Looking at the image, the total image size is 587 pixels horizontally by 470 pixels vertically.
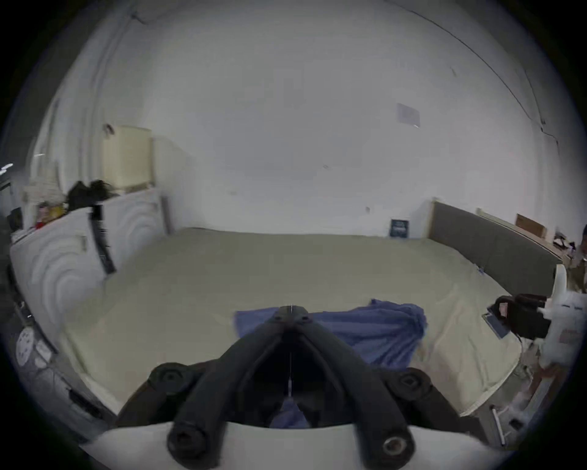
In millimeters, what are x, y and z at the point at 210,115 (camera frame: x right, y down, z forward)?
(-612, -880, 979)

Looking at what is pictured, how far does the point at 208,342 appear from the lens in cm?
35.4

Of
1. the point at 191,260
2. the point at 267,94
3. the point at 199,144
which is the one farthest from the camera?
the point at 199,144

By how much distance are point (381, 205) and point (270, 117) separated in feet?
3.323

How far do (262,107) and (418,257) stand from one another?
1.383 m

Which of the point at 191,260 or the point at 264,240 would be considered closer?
the point at 191,260

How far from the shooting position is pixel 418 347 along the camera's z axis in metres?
0.329

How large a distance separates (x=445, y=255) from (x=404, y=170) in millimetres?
691

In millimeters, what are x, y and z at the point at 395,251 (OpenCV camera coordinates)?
(605, 95, 920)

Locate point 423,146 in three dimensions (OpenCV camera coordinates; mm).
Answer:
(1035, -715, 1006)

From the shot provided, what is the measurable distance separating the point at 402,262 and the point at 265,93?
1.370 m

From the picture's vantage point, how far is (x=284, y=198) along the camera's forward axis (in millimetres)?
1184

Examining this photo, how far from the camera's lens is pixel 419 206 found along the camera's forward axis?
3.826 ft

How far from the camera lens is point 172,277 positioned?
589 mm

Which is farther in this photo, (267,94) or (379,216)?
(379,216)

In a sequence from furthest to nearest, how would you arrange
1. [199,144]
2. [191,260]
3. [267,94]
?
[199,144], [267,94], [191,260]

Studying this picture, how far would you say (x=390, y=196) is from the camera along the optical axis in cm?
115.7

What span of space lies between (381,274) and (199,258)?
2.808ft

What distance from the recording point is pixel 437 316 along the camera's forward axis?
41.4 cm

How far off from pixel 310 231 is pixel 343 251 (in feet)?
1.276

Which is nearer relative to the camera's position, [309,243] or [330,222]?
[309,243]

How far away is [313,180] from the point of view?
1.142 m

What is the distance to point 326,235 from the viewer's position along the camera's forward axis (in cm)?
117.8
